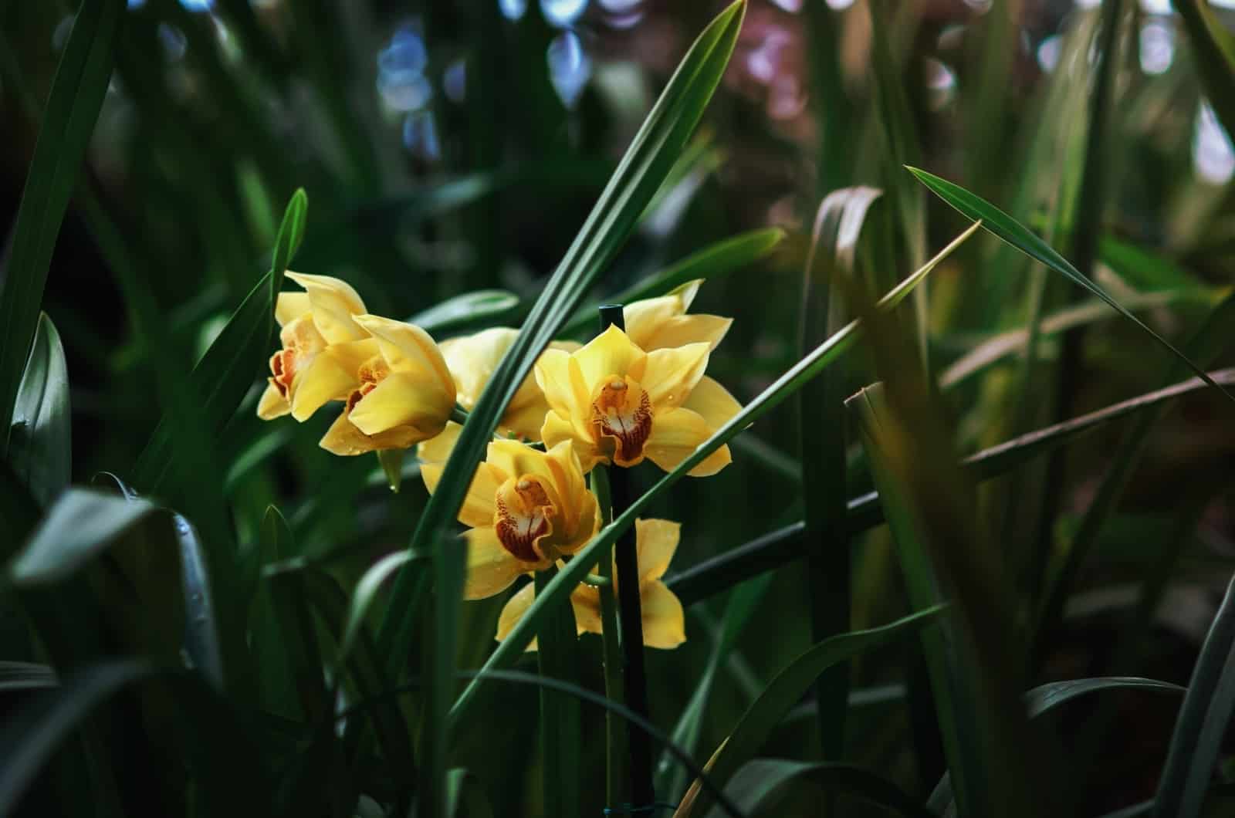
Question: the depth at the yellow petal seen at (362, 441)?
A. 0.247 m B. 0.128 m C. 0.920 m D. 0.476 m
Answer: D

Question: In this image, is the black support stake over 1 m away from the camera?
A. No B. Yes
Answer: A

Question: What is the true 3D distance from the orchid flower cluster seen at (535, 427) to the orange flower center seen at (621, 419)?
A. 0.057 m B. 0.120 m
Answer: A

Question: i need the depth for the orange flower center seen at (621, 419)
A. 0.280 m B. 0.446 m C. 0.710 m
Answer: B

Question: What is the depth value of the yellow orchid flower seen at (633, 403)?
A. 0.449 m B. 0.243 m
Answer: A

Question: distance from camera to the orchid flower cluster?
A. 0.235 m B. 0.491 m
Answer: B

